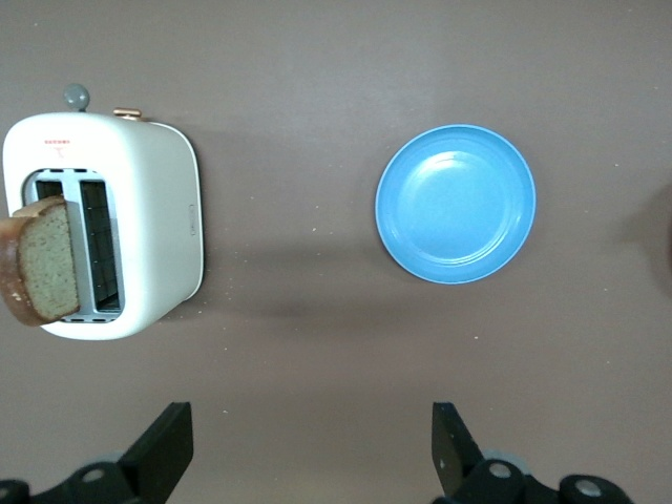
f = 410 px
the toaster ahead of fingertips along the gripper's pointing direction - 218 millimeters
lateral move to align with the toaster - 189 millimeters left
